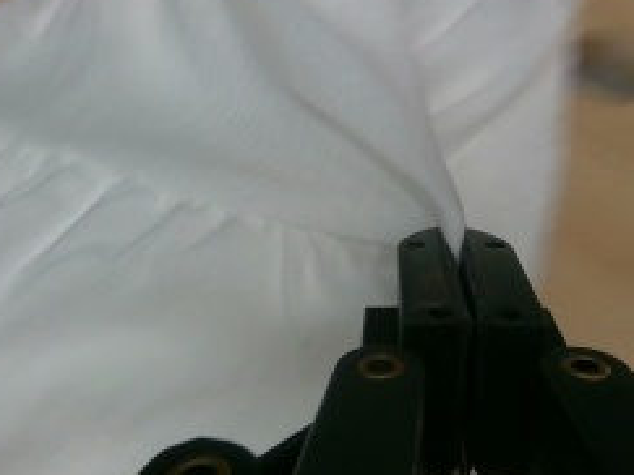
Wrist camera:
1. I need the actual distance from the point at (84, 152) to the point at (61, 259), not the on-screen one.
4.3 cm
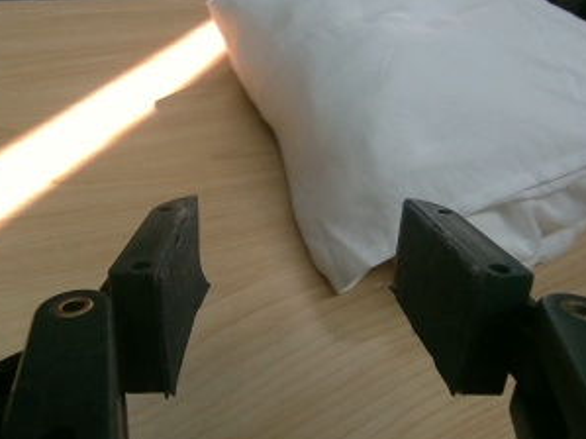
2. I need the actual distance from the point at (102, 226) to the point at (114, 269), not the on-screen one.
14.9 cm
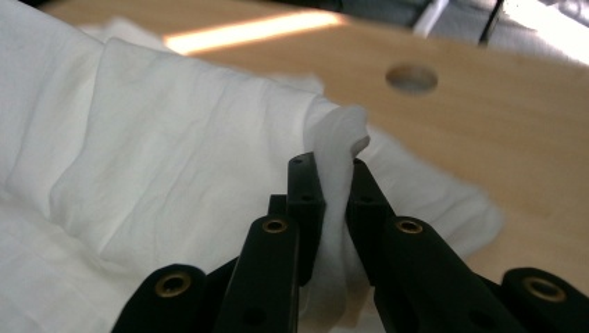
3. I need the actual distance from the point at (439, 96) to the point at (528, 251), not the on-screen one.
15.0 cm
